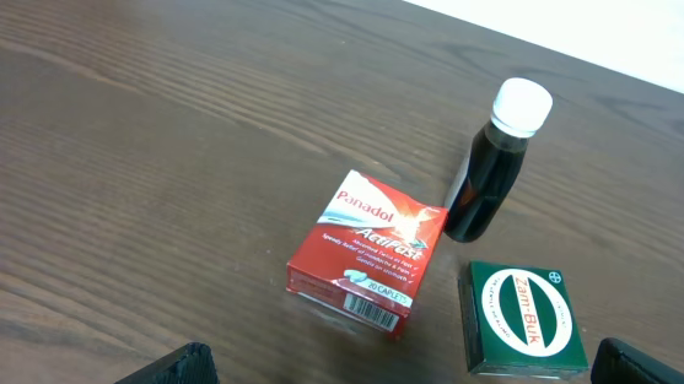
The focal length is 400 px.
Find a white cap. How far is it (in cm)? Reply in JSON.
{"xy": [523, 99], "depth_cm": 22.0}
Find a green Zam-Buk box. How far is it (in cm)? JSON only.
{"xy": [521, 333], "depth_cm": 22.2}
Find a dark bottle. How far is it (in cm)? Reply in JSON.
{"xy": [491, 166], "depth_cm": 24.0}
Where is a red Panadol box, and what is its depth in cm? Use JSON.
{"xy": [357, 264], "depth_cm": 22.3}
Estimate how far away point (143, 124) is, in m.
0.296
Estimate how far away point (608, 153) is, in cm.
40.7
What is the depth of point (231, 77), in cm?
35.5
